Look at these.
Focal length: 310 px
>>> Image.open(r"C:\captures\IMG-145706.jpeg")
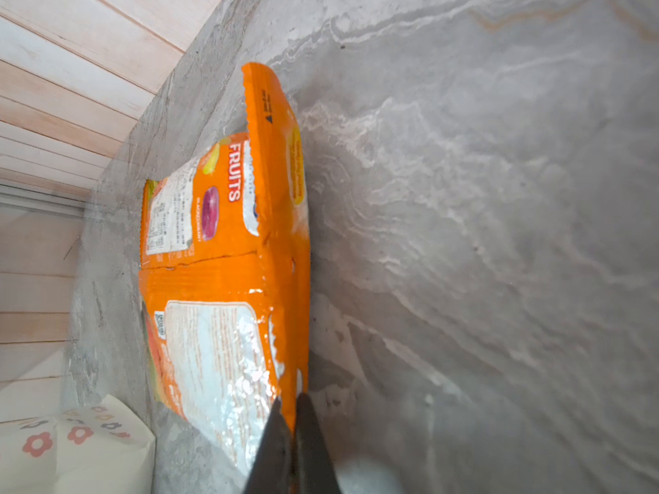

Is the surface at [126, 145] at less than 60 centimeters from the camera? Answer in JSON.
{"result": true}

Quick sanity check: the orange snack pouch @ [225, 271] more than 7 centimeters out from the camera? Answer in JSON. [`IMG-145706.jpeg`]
{"result": true}

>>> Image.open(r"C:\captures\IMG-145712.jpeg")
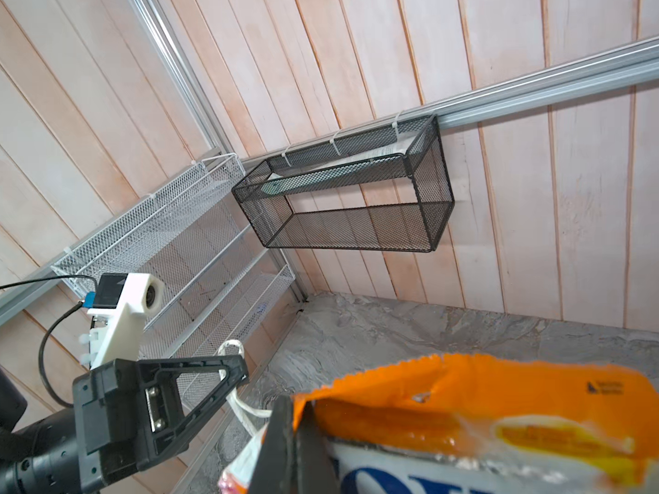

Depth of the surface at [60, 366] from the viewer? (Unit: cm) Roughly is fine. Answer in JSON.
{"result_cm": 46}

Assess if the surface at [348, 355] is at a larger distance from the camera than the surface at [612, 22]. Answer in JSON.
{"result": true}

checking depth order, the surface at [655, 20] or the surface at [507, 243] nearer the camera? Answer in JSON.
{"result": "surface at [655, 20]"}

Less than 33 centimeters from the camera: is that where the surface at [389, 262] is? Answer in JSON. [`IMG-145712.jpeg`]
{"result": false}

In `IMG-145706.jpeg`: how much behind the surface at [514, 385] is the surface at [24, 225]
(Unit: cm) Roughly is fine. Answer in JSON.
{"result_cm": 47}

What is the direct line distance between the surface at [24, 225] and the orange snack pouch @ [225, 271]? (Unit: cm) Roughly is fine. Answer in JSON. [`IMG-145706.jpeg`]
{"result_cm": 72}

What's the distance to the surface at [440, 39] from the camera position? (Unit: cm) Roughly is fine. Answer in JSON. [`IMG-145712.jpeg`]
{"result_cm": 42}

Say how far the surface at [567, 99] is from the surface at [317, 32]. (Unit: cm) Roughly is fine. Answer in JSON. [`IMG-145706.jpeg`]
{"result_cm": 10}

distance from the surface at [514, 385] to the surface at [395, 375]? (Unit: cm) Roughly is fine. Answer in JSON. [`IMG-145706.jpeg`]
{"result_cm": 3}

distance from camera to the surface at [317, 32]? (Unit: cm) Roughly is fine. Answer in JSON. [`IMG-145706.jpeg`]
{"result_cm": 13}

